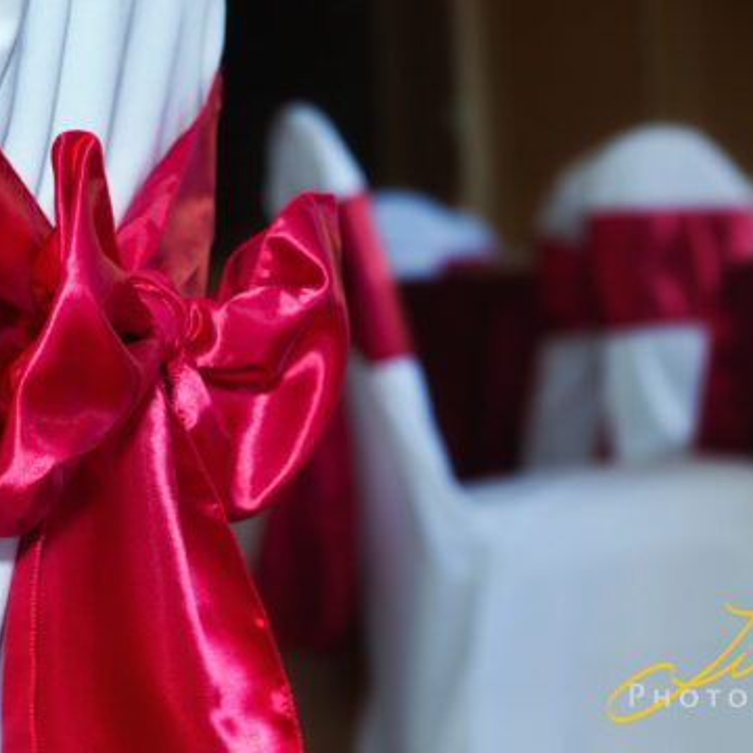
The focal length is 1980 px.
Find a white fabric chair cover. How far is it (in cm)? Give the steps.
Position in the image: (645, 358)
Edges: (586, 459), (662, 124)
Apparent size = √((662 − 586)² + (459 − 124)²) = 344 px
True size ≈ 56.2 cm
Distance from the camera = focal length × true size / apparent size = 1980 × 56.2 / 344 = 323.5 cm
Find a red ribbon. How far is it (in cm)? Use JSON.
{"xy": [643, 266], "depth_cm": 312.6}
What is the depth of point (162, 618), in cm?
174.0
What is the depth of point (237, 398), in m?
1.807
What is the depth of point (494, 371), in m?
3.486
